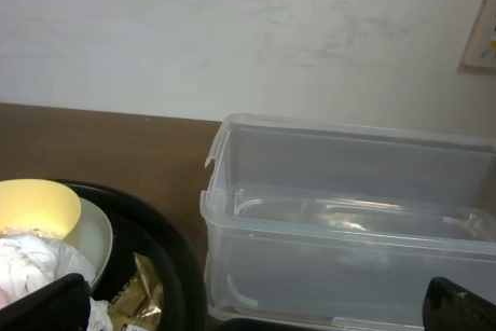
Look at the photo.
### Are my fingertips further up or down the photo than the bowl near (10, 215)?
down

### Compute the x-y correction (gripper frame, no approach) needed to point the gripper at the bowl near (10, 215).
left by 8.9 in, then down by 4.1 in

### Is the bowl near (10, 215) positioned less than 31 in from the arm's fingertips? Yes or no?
yes

